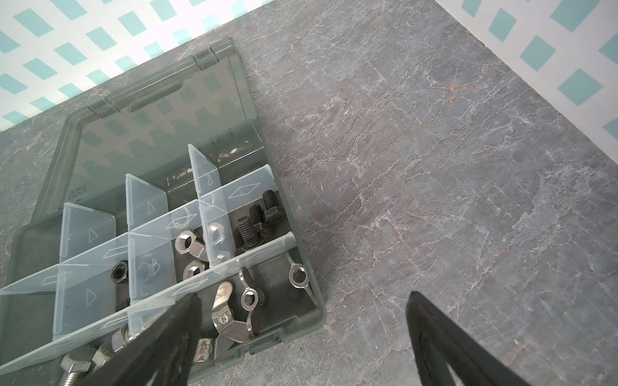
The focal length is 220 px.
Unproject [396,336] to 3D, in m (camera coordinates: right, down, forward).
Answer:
(0.080, 0.123, 0.186)

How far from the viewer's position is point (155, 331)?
7.1cm

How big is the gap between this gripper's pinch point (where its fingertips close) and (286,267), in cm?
12.9

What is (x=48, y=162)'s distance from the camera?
345 mm

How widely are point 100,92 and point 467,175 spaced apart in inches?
22.70

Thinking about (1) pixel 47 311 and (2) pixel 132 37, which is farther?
(2) pixel 132 37

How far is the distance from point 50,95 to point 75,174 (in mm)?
233

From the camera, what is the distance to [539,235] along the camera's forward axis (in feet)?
0.64

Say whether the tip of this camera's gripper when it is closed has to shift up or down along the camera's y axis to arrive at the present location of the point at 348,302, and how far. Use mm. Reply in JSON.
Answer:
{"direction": "down", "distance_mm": 52}

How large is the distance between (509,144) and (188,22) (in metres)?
0.53

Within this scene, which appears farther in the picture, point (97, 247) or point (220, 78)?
point (220, 78)

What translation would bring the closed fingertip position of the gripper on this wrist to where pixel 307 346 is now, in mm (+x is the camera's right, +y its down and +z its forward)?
(5, 86, 101)

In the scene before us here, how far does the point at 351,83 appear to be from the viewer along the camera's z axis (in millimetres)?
292

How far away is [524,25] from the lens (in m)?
0.27

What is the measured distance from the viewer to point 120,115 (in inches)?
13.80

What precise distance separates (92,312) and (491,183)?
415mm

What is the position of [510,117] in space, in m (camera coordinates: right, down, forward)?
(0.227, -0.069, 0.236)

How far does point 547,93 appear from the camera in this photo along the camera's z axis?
0.28 m

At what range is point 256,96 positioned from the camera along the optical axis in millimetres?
315

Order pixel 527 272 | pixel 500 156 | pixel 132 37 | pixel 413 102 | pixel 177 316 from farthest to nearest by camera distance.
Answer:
1. pixel 132 37
2. pixel 413 102
3. pixel 500 156
4. pixel 527 272
5. pixel 177 316

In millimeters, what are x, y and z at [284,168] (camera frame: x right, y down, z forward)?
(-24, -19, 264)

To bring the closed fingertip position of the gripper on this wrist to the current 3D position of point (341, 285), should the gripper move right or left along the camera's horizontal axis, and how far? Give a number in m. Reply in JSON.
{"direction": "right", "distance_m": 0.038}

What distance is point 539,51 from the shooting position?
0.27 metres

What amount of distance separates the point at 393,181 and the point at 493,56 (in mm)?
203

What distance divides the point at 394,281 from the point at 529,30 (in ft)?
1.10

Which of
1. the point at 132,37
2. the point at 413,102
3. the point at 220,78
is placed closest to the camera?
the point at 413,102
